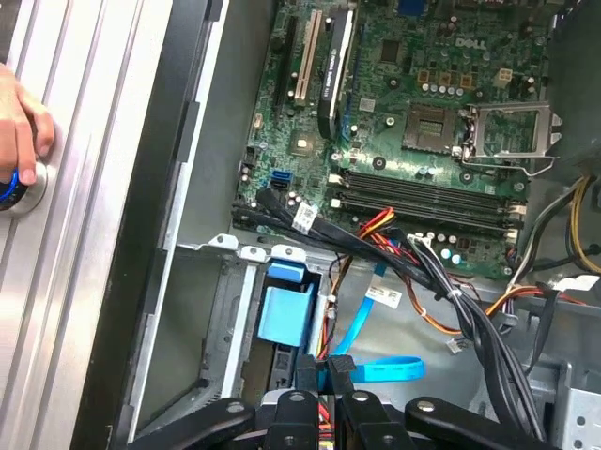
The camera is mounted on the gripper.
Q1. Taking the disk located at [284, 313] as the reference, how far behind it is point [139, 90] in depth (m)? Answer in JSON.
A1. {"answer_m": 0.197}

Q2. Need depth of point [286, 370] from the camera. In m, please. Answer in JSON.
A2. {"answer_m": 0.187}

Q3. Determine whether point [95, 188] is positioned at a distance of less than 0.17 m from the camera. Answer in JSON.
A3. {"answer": false}

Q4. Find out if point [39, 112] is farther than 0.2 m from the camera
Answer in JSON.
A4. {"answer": true}

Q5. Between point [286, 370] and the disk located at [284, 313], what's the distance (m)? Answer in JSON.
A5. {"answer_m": 0.029}

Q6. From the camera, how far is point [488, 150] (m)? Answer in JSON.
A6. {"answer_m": 0.312}

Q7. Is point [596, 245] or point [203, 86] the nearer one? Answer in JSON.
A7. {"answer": "point [203, 86]"}

